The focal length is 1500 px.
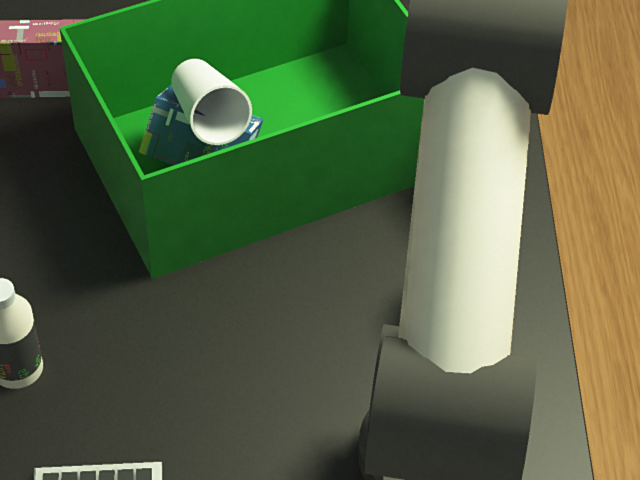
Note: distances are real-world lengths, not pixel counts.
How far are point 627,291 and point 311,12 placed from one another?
1.201 m

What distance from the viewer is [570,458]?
157.8cm

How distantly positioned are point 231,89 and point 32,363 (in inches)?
15.07

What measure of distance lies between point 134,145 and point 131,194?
0.192 m

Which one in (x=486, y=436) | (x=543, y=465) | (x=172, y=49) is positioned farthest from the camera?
(x=172, y=49)

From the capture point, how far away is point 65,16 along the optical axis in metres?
1.997

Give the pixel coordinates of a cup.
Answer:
[216, 106]

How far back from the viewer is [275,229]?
1.756 m

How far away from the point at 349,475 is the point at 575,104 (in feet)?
5.844

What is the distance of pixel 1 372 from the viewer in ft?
5.247

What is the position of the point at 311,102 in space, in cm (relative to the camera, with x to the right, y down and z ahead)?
(-1.1, -17.4, 190.0)

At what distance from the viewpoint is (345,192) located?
1.765 m

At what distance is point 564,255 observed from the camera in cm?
291.8

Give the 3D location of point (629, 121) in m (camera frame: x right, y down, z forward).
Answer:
(0.650, -0.249, 3.152)

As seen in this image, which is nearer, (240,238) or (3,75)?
(240,238)

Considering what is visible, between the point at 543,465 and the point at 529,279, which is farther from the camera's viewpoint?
the point at 529,279

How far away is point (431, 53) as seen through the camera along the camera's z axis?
112.7 centimetres

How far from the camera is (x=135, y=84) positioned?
6.070ft
